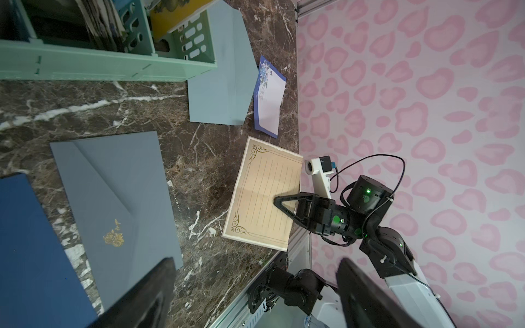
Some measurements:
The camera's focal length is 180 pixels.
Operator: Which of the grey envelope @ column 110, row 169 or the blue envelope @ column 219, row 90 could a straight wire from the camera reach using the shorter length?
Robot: the grey envelope
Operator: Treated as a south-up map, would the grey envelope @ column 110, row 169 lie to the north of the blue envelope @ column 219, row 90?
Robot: yes
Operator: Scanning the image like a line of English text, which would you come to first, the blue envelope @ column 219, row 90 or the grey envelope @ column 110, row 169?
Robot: the grey envelope
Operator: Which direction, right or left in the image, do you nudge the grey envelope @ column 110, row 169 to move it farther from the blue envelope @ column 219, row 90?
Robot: left
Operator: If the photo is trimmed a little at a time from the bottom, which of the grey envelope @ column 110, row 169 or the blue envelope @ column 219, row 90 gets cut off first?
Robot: the grey envelope
